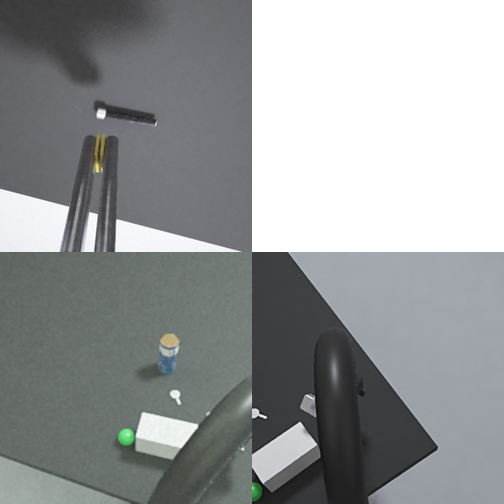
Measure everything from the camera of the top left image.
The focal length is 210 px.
depth to the bolt at x=124, y=117: 15.1 cm
camera depth of pixel x=61, y=60: 13.2 cm
pixel x=4, y=7 range from camera: 11.5 cm
sensor-to-pixel x=121, y=211 distance: 23.0 cm
camera-to-pixel x=212, y=213 distance: 23.4 cm
